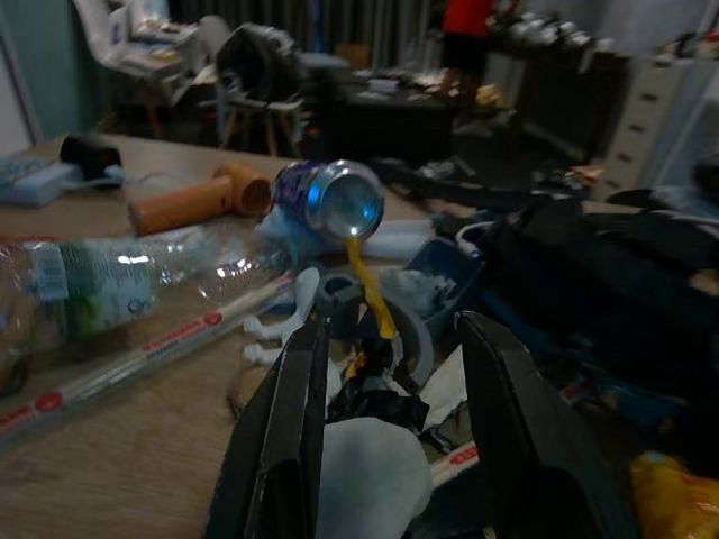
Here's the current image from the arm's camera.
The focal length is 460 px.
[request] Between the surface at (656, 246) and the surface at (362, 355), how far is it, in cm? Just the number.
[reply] 14.7
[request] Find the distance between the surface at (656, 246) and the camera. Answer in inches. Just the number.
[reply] 8.2
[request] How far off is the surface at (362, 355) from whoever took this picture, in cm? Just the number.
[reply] 23.6
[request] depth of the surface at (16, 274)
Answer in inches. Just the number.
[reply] 8.1
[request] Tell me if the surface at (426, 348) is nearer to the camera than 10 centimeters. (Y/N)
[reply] N
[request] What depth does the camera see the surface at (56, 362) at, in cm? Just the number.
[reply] 25.0
